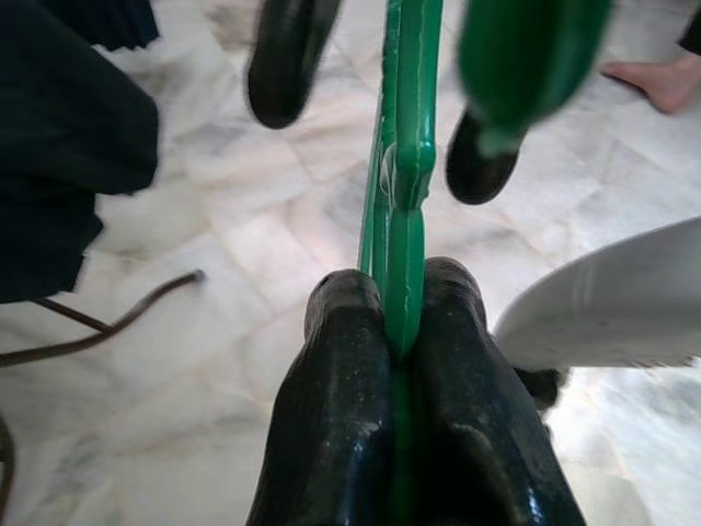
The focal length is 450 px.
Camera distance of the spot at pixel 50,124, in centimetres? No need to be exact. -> 29 cm
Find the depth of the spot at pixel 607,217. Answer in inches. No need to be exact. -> 39 in
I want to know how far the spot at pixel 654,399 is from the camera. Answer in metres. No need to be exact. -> 0.80 m
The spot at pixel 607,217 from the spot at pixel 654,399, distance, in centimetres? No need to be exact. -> 39 cm
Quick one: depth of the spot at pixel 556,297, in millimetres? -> 373 mm
